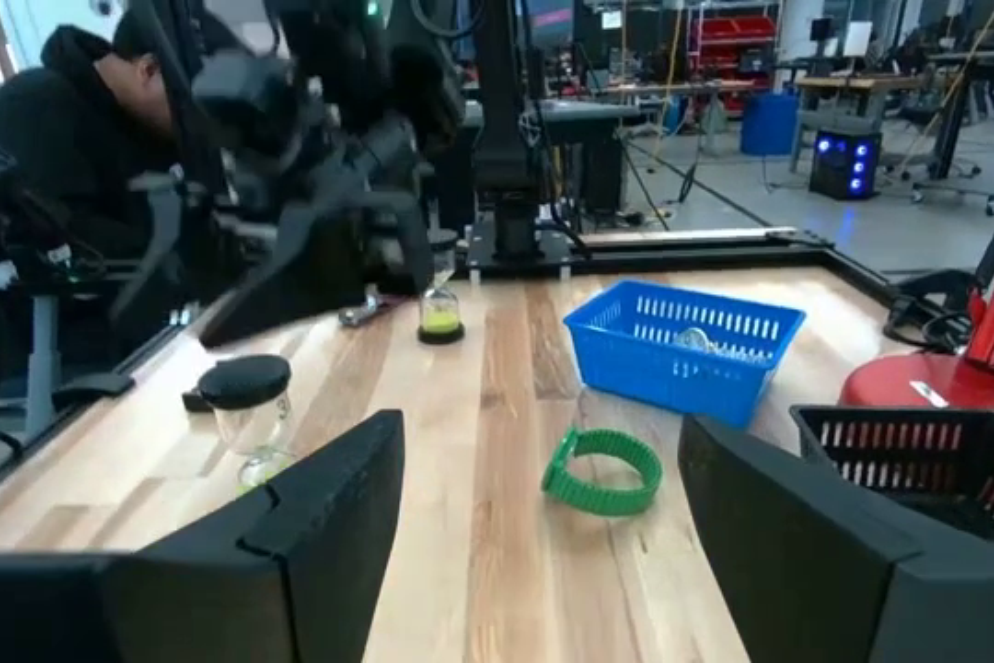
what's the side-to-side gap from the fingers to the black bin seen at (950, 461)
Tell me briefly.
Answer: Roughly 25.1 cm right.
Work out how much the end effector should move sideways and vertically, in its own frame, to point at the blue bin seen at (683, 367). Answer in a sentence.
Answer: It's 12.7 cm right and 11.2 cm down.
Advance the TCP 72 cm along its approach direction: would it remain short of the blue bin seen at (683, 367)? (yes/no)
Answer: No
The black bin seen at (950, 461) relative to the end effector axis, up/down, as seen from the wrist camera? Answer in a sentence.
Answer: Jog 12.8 cm down.
